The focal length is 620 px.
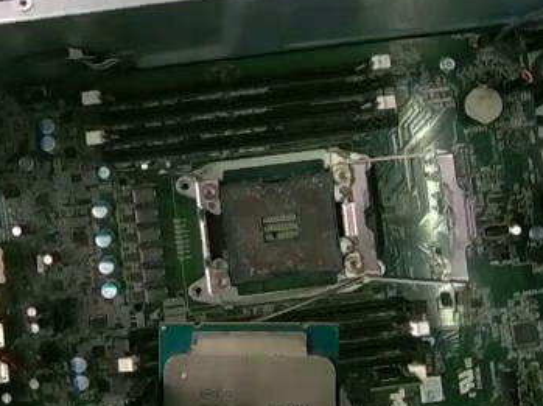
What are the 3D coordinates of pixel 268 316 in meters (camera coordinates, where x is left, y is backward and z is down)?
(0.002, -0.325, 0.058)

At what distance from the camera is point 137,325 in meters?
0.323

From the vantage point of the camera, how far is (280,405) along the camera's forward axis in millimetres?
155

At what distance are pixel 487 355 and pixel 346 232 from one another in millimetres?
101

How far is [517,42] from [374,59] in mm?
84

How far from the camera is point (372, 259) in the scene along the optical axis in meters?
0.321

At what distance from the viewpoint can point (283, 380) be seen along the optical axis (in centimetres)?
15.5

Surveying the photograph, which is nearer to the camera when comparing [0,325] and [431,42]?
[0,325]

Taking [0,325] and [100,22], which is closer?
[100,22]

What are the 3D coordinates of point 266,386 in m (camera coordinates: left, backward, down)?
(0.001, -0.155, 0.045)

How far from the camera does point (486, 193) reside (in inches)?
13.37

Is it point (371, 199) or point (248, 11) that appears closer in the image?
point (248, 11)

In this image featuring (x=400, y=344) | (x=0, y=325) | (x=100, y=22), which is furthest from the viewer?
(x=400, y=344)

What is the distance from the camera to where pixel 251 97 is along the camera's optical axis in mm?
322

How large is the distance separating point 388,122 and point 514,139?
0.071 meters

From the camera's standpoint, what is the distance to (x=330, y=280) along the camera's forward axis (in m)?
0.331

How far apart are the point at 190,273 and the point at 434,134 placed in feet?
0.486

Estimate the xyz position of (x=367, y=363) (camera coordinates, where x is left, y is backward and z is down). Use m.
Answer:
(-0.049, -0.332, 0.082)

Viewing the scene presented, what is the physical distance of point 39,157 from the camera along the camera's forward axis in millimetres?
314

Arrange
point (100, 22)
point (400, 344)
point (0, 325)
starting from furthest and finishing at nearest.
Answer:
1. point (400, 344)
2. point (0, 325)
3. point (100, 22)

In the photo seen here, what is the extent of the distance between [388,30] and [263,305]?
0.154m

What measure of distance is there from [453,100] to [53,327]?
240 millimetres

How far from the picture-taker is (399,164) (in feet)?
1.093
